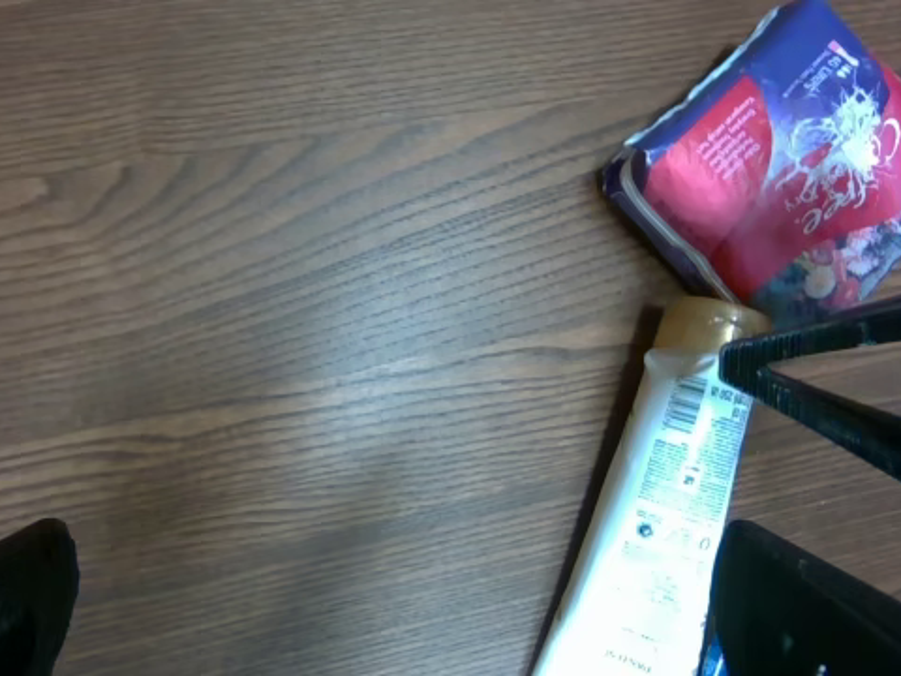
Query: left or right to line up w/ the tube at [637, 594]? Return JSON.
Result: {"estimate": "right"}
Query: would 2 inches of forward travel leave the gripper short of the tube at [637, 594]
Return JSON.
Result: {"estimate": true}
